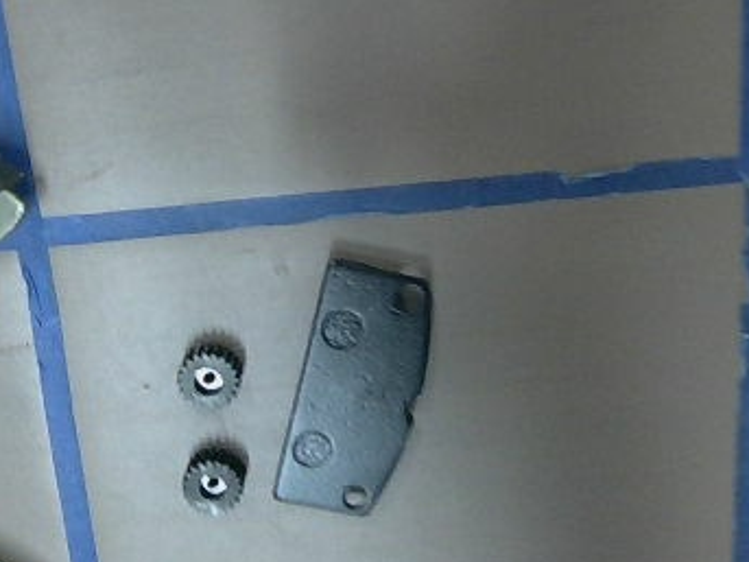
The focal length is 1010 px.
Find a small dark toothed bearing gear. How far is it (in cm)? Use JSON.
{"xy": [212, 368], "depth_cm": 34.4}
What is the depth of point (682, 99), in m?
0.325
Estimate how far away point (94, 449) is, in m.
0.361
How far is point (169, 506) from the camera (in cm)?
36.7
